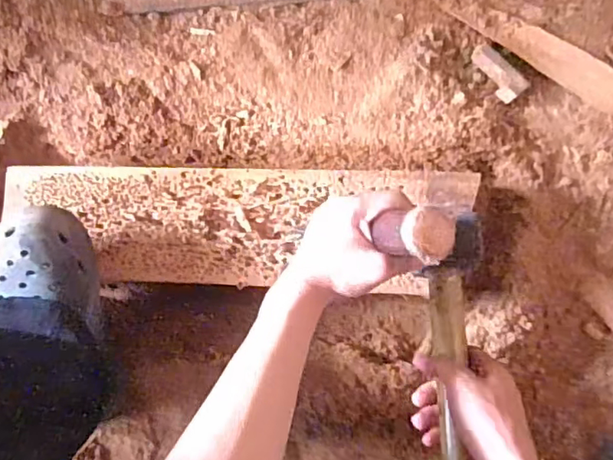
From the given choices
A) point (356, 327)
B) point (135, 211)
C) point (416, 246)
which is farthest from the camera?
point (356, 327)

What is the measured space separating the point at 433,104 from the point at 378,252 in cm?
28.5

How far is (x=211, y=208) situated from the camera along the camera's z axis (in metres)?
0.587

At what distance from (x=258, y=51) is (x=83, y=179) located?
0.246m

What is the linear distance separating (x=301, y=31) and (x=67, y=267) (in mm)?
369

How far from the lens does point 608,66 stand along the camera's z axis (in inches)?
27.23

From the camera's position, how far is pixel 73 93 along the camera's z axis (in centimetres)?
62.4

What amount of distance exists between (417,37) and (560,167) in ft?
0.711

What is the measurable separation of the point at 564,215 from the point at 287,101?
0.334m

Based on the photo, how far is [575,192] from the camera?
690 millimetres

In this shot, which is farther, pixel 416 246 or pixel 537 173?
pixel 537 173

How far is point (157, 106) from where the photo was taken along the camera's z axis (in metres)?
0.637

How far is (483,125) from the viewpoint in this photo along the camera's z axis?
66.4 centimetres

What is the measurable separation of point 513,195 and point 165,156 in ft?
1.295

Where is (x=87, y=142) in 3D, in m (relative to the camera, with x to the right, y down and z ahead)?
(-0.267, -0.107, 0.646)

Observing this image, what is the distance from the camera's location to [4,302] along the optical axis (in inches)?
19.99

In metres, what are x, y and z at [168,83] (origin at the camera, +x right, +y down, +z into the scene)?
(-0.162, -0.171, 0.630)

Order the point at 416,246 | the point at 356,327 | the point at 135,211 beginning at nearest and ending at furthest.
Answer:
the point at 416,246, the point at 135,211, the point at 356,327

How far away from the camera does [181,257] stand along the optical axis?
584 mm

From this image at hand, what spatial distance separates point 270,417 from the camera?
391 mm

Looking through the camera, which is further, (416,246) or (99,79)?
(99,79)

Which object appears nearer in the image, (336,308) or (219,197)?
(219,197)

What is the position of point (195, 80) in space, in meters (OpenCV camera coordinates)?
(-0.130, -0.174, 0.631)
